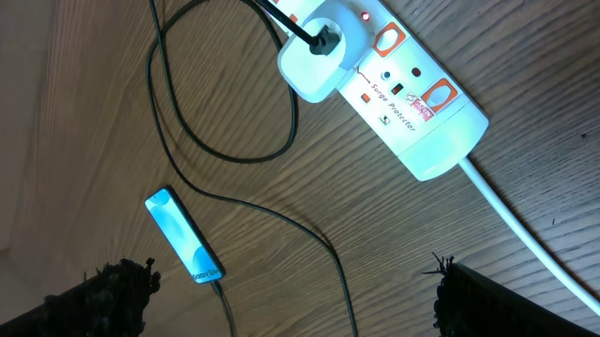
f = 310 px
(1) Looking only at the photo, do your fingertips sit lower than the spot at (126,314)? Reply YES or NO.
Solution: NO.
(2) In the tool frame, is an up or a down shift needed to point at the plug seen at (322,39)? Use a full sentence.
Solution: In gripper coordinates, pointing straight at the plug seen at (322,39) requires the gripper to move up.
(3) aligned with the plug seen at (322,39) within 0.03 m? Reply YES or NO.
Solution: NO
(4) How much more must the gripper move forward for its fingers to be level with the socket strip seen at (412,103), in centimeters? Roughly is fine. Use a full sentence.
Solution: Looking down the gripper's axis, the fingertips are behind the socket strip seen at (412,103) by 15 cm.
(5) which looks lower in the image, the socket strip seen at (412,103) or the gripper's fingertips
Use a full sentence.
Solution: The gripper's fingertips are lower in the image.
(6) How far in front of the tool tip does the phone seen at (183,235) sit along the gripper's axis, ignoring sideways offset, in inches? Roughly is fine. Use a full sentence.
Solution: The phone seen at (183,235) lies ahead of the gripper tips, along the gripper axis, by 12 in.
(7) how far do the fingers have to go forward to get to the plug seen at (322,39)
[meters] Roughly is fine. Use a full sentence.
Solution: The axial distance from the jaws to the plug seen at (322,39) is 0.14 m.
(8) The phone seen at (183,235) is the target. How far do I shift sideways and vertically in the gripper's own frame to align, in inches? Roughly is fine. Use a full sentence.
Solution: To line the gripper up with the phone seen at (183,235) in its own frame, it should move 7 in to the left and 8 in down.
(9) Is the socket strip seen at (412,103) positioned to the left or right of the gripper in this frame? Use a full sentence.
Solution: The side of the gripper that the socket strip seen at (412,103) is on is the right.
